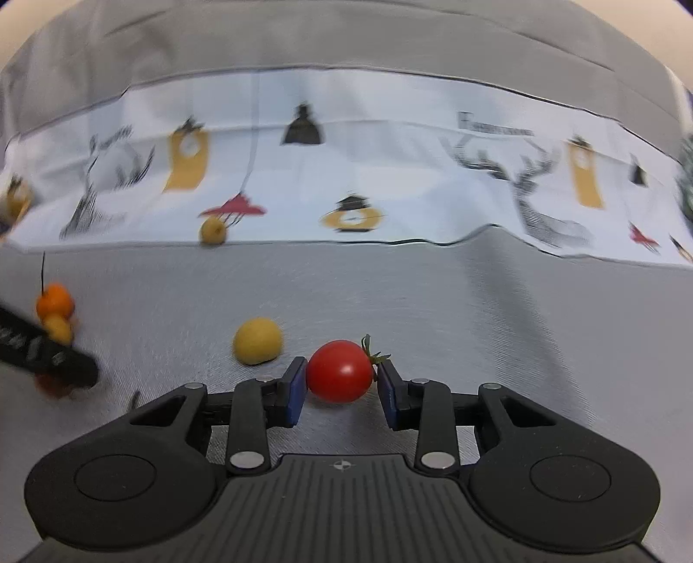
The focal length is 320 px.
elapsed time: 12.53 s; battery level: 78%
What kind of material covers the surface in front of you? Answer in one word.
Fabric
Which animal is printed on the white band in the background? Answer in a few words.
A deer with antlers
Compute the norm of the vector from the bright red cherry tomato at 340,370 to the spot at pixel 408,294. Use a full sentence.
The direct distance between the bright red cherry tomato at 340,370 and the spot at pixel 408,294 works out to 0.123 m.
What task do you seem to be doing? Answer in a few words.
Picking up a small red tomato
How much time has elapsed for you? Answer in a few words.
12.53 s
